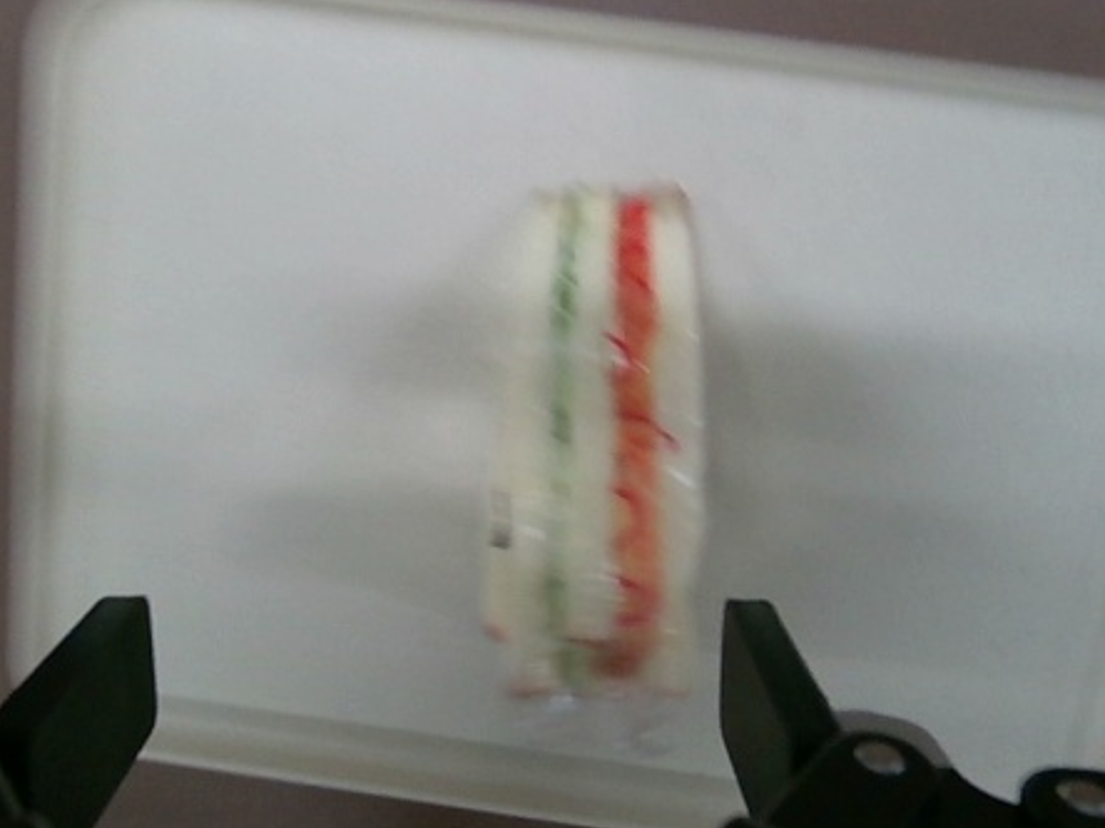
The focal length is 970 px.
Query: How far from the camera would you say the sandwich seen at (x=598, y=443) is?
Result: The sandwich seen at (x=598, y=443) sits about 28.6 centimeters away.
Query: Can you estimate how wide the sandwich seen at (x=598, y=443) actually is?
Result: The sandwich seen at (x=598, y=443): about 6.5 centimeters.
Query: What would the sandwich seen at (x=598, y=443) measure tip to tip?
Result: Approximately 15.4 centimeters.
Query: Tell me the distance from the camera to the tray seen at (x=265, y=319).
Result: Maybe 31.2 centimeters.
